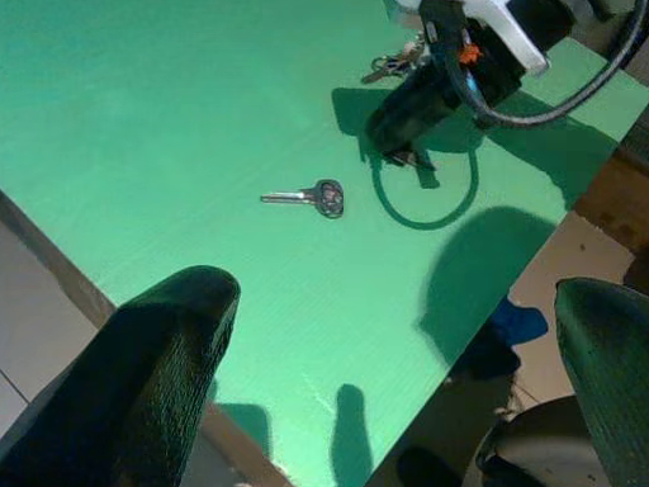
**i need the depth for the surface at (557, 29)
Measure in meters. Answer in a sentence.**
Along the camera's viewing axis, the surface at (557, 29) is 0.259 m out.

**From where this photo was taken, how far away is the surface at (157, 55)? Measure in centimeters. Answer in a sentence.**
The surface at (157, 55) sits 36.5 cm from the camera.

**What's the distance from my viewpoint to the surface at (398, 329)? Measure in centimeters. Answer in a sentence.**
Measured from the camera, the surface at (398, 329) is 27.7 cm away.

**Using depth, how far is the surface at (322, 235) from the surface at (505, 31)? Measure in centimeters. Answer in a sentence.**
The surface at (322, 235) and the surface at (505, 31) are 14.3 cm apart.

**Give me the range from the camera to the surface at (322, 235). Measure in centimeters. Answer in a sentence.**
Along the camera's viewing axis, the surface at (322, 235) is 30.2 cm out.

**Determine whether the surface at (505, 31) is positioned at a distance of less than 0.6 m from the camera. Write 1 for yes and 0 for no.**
1

